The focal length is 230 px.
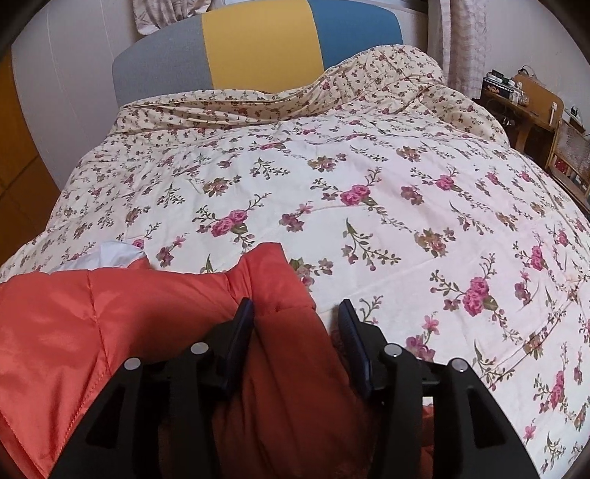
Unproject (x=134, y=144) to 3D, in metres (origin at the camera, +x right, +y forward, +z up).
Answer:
(-0.514, 0.578, 0.313)

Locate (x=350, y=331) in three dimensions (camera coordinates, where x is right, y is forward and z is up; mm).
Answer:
(24, 91, -39)

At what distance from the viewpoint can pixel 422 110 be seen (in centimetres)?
64.6

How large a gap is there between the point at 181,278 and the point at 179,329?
3.4 centimetres

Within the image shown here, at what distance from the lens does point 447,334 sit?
4.12 inches

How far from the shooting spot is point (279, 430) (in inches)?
2.64

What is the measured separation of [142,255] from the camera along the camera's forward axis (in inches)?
6.03

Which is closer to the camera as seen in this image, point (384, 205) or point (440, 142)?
point (384, 205)

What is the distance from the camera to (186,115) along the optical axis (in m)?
0.639

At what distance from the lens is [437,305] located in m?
0.118

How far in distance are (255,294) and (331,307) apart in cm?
4.3

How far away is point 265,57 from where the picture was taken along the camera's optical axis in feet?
1.972

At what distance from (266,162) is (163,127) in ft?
2.222

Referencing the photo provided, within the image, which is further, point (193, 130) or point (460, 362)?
point (193, 130)

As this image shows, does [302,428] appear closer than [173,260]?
Yes

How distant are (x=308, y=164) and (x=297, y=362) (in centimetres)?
17.9

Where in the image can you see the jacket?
[105, 321]

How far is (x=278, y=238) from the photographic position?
16.5 cm
